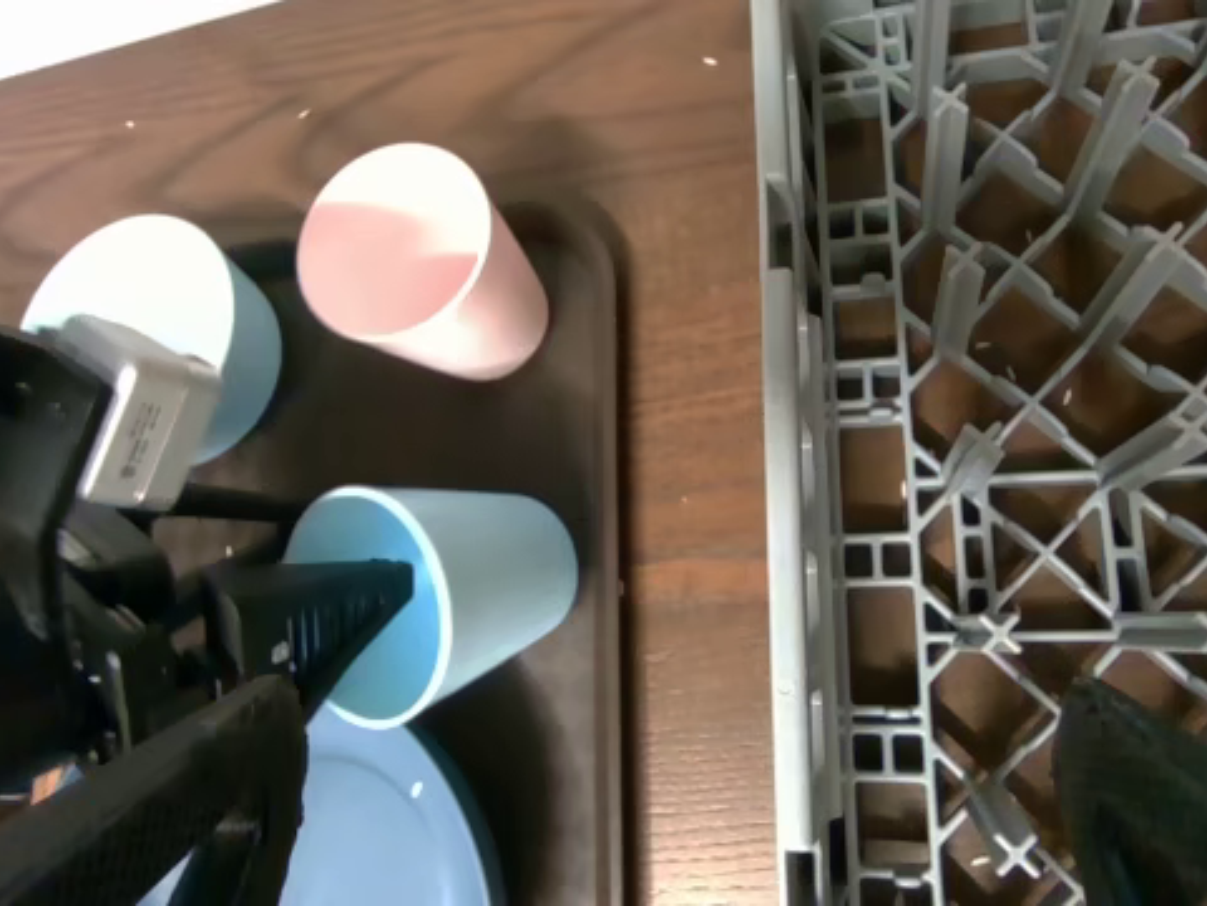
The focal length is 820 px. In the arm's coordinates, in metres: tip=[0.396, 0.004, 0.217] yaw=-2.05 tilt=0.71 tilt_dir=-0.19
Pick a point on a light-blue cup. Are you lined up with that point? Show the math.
Light-blue cup: at (484, 542)
Spot straight below the gripper: (804, 696)
Offset right in the picture ≈ -0.109 m
Offset up in the picture ≈ 0.046 m
Picture right, in the arm's axes = (cos(yaw), sin(yaw)) = (cos(-2.05), sin(-2.05)) = (-0.461, -0.887)
Picture up, in the arm's axes = (-sin(yaw), cos(yaw)) = (0.887, -0.461)
Move = offset right × picture right + offset up × picture up = -0.109 × (-0.461, -0.887) + 0.046 × (0.887, -0.461) = (0.091, 0.075) m
New position = tip + move = (0.396, 0.004) + (0.091, 0.075) = (0.487, 0.079) m
Length of the move = √(0.091² + 0.075²) = 0.118 m
Lined up (within 0.02 m)? 0.118 ≥ 0.02, so no
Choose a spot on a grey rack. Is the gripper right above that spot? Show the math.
Grey rack: at (1059, 212)
Spot straight below the gripper: (804, 696)
Offset right in the picture ≈ 0.092 m
Offset up in the picture ≈ 0.174 m
Picture right, in the arm's axes = (cos(yaw), sin(yaw)) = (cos(-2.05), sin(-2.05)) = (-0.461, -0.887)
Picture up, in the arm's axes = (-sin(yaw), cos(yaw)) = (0.887, -0.461)
Move = offset right × picture right + offset up × picture up = 0.092 × (-0.461, -0.887) + 0.174 × (0.887, -0.461) = (0.112, -0.162) m
New position = tip + move = (0.396, 0.004) + (0.112, -0.162) = (0.508, -0.158) m
Length of the move = √(0.112² + (-0.162)²) = 0.197 m
Lined up (within 0.02 m)? 0.197 ≥ 0.02, so no
